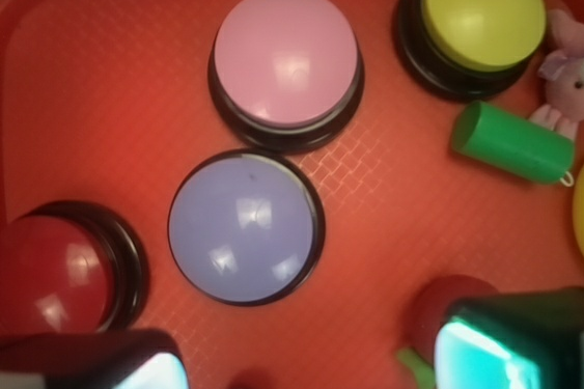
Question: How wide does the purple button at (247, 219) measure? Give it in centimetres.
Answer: Approx. 7.7 centimeters

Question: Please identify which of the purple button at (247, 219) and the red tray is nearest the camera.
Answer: The purple button

